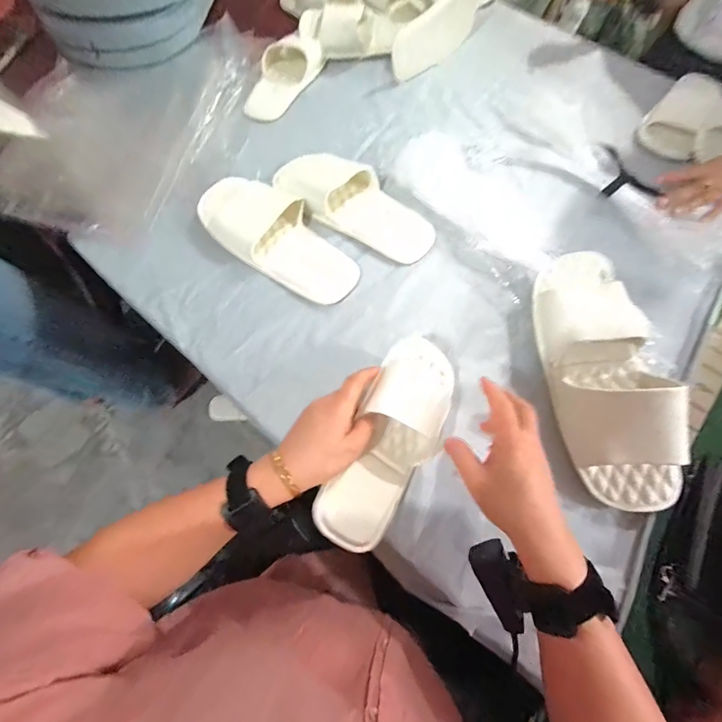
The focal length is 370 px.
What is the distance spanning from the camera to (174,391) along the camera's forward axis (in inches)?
40.50

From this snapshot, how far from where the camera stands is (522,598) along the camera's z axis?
0.305 meters

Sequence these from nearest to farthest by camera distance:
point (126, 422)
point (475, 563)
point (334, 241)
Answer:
point (475, 563) → point (334, 241) → point (126, 422)

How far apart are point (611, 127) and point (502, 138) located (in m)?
0.204

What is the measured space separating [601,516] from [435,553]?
186mm

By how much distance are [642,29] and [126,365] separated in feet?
5.274

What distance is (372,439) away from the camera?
40.8 cm

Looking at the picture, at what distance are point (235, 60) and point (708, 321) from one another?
2.775ft

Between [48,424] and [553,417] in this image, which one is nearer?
[553,417]

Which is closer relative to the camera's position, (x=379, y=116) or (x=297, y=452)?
(x=297, y=452)

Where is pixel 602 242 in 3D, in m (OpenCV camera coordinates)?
(0.380, -0.186, 0.583)

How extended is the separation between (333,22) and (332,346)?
0.642 meters

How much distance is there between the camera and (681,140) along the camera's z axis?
58.7cm

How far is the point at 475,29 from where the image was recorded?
2.457 feet

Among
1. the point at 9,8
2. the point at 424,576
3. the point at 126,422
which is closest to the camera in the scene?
the point at 424,576

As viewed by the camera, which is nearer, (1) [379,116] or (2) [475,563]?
(2) [475,563]

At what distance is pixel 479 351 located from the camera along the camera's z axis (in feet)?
1.630

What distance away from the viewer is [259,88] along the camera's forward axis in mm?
667

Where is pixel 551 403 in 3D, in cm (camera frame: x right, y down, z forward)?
(23.3, 5.2, 45.3)

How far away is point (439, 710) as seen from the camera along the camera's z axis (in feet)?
1.065

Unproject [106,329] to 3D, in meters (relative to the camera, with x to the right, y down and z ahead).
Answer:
(-0.539, -0.067, 0.780)

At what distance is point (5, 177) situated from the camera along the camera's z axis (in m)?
0.583
